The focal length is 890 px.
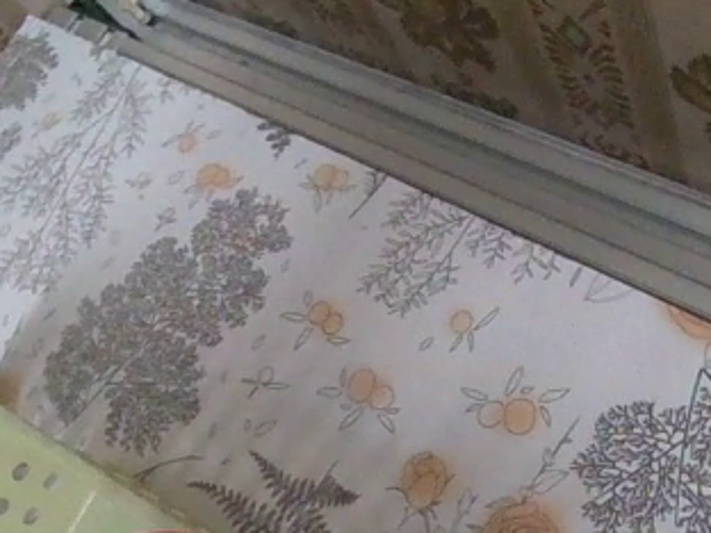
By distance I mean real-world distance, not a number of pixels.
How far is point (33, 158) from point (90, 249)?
7.7 cm

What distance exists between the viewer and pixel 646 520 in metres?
0.258

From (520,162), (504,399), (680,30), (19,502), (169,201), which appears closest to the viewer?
(680,30)

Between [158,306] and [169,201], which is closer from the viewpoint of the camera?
[158,306]

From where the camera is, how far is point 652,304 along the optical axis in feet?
0.944

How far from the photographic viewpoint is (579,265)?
0.305 metres

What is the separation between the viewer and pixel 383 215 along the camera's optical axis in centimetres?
35.0

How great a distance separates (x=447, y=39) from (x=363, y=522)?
0.645ft

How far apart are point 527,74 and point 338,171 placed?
84 millimetres

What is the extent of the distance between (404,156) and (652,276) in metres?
0.123

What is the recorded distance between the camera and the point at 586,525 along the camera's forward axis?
0.265 meters

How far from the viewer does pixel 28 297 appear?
1.375 ft

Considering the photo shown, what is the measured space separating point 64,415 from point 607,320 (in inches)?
8.99

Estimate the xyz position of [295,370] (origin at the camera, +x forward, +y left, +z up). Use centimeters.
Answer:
(33.6, 2.3, -4.0)

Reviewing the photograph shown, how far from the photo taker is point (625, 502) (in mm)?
263

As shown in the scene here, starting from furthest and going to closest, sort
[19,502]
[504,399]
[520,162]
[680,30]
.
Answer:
1. [520,162]
2. [19,502]
3. [504,399]
4. [680,30]

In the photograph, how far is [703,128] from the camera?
305 millimetres

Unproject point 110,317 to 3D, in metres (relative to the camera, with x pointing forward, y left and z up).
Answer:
(0.390, 0.106, -0.023)

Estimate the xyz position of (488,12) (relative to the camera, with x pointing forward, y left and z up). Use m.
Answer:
(0.332, -0.048, 0.091)

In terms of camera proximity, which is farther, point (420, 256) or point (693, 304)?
point (420, 256)

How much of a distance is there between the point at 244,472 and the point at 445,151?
6.06 inches

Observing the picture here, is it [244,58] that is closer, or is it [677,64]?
[677,64]

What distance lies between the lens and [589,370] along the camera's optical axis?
0.941 feet
